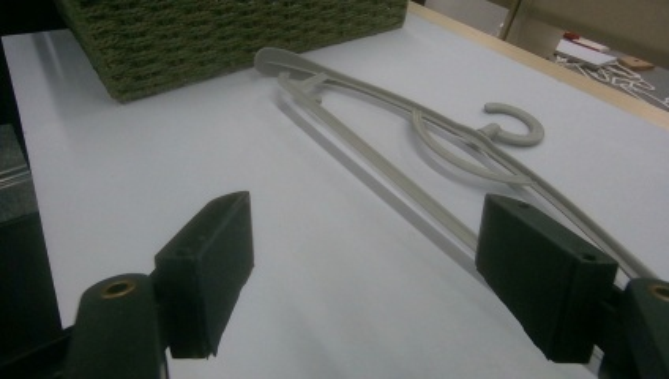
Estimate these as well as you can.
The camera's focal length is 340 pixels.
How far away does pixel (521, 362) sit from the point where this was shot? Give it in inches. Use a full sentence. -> Relative to the camera, pixel (521, 362) sits at a depth of 7.0in.
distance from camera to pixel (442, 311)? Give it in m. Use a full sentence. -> The range from the camera to pixel (442, 311) is 0.194m.
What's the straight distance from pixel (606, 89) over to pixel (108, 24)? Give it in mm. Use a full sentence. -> The actual distance between pixel (606, 89) and pixel (108, 24) is close to 556mm.
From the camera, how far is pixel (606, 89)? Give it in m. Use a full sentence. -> Pixel (606, 89) sits 0.436m from the camera.
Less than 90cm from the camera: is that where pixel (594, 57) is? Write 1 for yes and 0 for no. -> 0
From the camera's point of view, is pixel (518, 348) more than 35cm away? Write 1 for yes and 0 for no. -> 0
